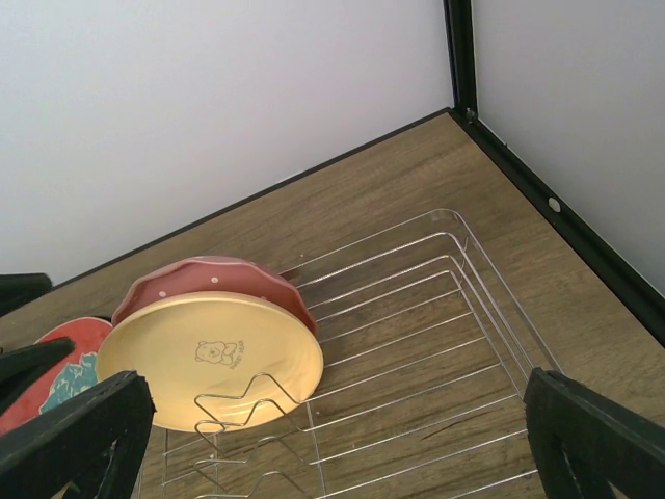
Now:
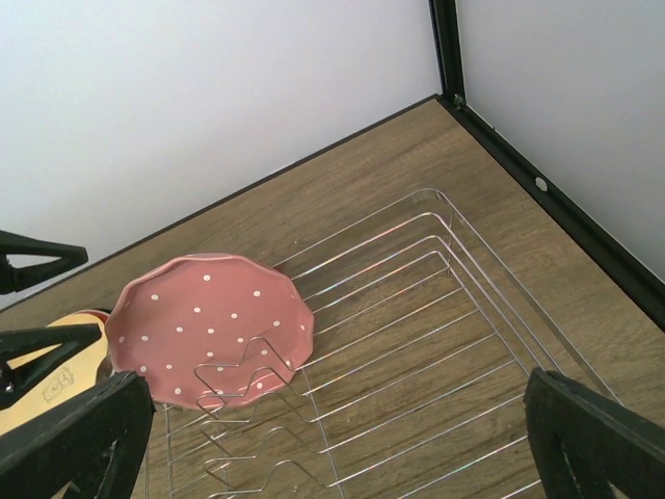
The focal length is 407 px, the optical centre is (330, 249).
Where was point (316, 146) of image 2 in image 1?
[325, 156]
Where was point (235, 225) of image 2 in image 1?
[240, 234]
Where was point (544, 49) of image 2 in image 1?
[565, 70]
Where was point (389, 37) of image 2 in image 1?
[403, 50]
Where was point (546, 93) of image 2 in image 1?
[563, 114]
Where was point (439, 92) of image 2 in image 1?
[451, 105]
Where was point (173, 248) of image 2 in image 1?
[176, 256]
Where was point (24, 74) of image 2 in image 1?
[32, 77]
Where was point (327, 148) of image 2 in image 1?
[336, 158]
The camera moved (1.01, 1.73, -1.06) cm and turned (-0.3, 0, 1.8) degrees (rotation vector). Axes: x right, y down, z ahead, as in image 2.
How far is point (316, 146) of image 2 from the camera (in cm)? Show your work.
Match in image 1: (325, 156)
Lens distortion: small
With the camera's turn undone = (325, 156) rotated by (0.3, 0, -1.8) degrees = (322, 154)
Parallax in y = 154 − 146 = 8 px, too small to triangulate
Depth by eye ≈ 73.0 cm
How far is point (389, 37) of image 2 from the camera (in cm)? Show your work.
Match in image 1: (403, 50)
Lens distortion: small
With the camera's turn undone = (403, 50) rotated by (0.3, 0, -1.8) degrees = (397, 45)
Parallax in x = 397 − 389 = 8 px, too small to triangulate
Depth by eye ≈ 63.1 cm
